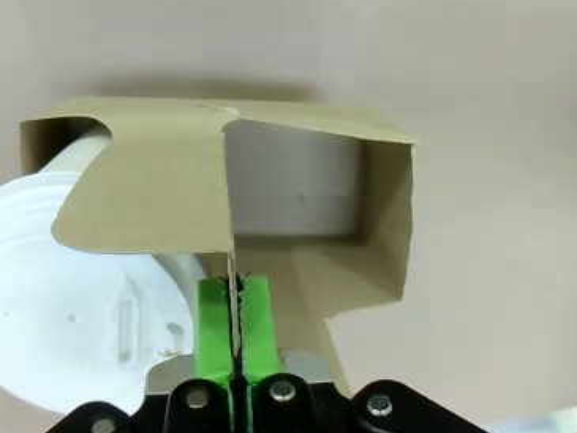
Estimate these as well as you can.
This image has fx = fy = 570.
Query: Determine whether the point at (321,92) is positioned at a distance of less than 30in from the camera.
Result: Yes
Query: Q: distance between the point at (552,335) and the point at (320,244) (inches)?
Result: About 10.9in apart.
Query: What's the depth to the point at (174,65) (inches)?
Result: About 15.2in.
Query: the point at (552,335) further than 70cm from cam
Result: No
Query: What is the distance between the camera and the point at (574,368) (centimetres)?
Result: Close to 54.6cm.
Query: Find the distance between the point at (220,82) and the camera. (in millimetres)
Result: I'd estimate 395mm.
